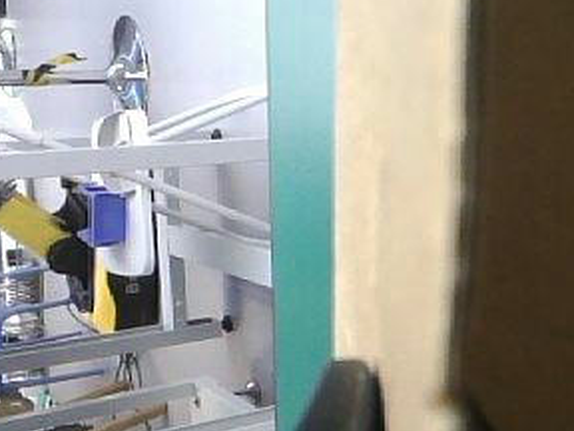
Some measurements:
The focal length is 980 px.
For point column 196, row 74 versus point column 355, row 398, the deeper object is point column 196, row 74.
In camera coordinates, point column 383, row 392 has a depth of 0.11 metres.
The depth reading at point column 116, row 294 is 3.25 metres.
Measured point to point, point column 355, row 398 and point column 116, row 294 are 3.20 metres apart.
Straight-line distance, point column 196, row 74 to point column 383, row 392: 3.00 metres.
